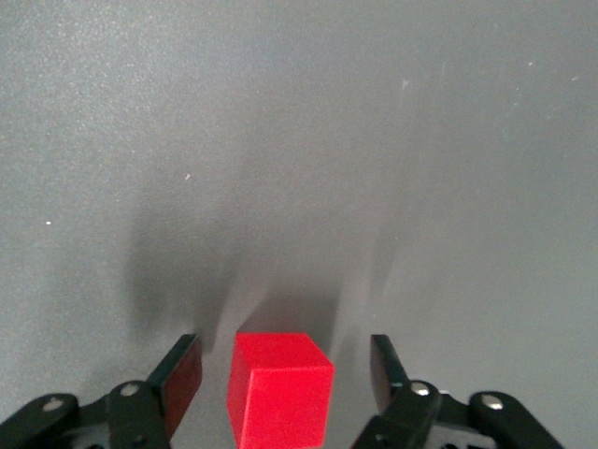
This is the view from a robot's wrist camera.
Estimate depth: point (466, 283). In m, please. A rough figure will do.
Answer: About 0.20 m.
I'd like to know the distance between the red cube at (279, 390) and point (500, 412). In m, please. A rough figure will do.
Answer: About 0.07 m.
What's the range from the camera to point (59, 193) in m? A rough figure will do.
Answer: About 0.13 m.
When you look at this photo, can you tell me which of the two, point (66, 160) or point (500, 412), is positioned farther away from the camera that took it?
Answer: Point (66, 160).
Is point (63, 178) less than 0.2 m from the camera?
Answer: Yes.
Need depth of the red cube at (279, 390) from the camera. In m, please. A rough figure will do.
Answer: About 0.13 m.
